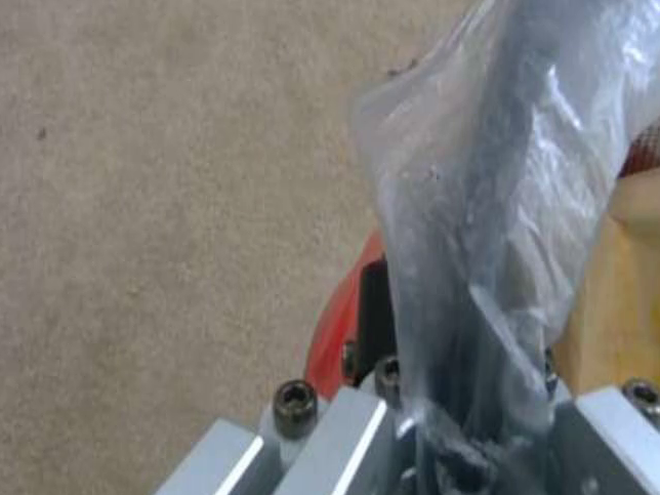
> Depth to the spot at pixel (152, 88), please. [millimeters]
around 540 mm
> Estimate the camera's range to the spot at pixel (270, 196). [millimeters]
around 519 mm
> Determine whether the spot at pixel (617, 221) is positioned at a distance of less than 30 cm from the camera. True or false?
true
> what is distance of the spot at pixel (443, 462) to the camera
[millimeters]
around 90 mm
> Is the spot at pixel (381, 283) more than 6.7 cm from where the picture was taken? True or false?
true
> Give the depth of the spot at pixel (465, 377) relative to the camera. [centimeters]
around 9 cm
